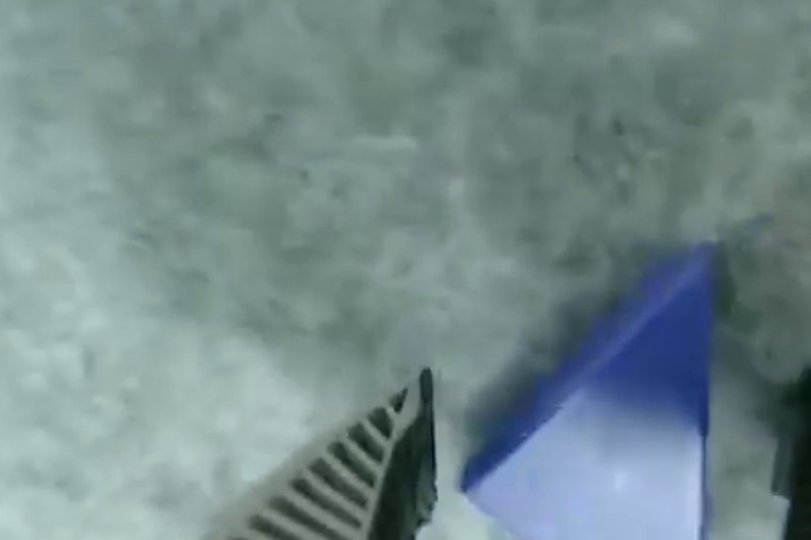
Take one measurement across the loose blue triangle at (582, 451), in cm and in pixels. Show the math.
True span ≈ 3.5 cm
Edges: (480, 448), (707, 456)
Span in the image = √((707 - 480)² + (456 - 448)²) = 227 px
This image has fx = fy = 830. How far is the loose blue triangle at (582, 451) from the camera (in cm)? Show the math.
Distance from the camera = focal length · true span / span in the image = 830 · 3.5 / 227 = 12.8 cm
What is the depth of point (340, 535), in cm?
9.5
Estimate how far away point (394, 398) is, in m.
0.120
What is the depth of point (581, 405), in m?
0.117
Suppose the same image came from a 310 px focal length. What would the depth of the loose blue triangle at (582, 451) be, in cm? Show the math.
Distance from the camera = focal length · true span / span in the image = 310 · 3.5 / 227 = 4.8 cm
